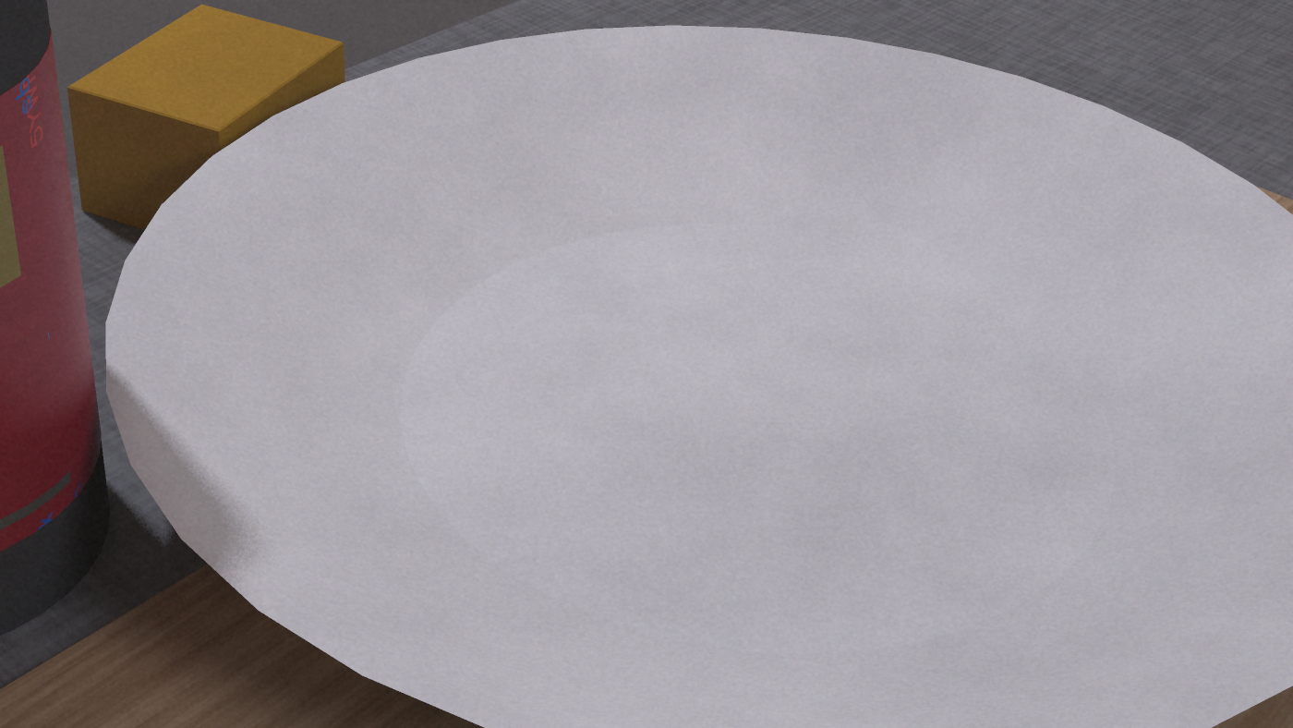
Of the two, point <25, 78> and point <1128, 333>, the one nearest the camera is point <25, 78>.
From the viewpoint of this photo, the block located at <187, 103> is thirty-six centimetres away.
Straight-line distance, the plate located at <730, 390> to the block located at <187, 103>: twelve centimetres.
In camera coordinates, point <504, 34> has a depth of forty-six centimetres.
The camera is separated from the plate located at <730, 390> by thirty-four centimetres.
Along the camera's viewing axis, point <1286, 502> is thirty centimetres out.
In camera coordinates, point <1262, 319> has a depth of thirty-four centimetres.
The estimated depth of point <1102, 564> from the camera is thirty centimetres.
